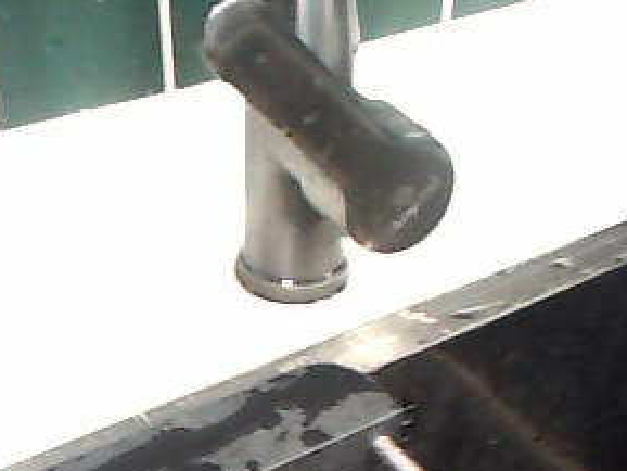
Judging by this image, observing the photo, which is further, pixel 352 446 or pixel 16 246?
pixel 16 246

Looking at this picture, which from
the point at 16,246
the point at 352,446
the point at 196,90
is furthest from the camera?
the point at 196,90

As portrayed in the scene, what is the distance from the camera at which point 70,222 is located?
408 millimetres

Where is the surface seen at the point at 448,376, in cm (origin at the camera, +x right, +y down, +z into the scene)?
(5.2, 5.4, 37.7)

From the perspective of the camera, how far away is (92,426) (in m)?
0.326

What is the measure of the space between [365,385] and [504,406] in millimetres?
94

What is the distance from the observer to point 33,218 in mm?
397

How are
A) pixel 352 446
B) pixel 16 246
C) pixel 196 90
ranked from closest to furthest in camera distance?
pixel 352 446 < pixel 16 246 < pixel 196 90

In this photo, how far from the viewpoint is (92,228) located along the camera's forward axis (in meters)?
0.415

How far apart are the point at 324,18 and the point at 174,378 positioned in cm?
13.6

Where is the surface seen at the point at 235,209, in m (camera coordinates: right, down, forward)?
(-0.035, -0.012, 0.446)

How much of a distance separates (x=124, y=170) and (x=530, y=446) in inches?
8.38

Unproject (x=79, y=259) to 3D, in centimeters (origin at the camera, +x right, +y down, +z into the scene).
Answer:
(-9.9, 1.0, 41.2)

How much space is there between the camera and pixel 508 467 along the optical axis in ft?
1.414

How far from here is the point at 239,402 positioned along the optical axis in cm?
32.8

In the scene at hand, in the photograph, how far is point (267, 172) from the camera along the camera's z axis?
361 mm

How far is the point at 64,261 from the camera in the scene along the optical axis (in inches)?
16.13

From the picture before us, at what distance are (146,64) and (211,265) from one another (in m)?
0.088

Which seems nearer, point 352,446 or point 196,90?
point 352,446

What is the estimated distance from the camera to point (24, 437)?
32.2 cm

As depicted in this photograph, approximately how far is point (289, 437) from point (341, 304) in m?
0.086

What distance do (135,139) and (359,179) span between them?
0.141 metres
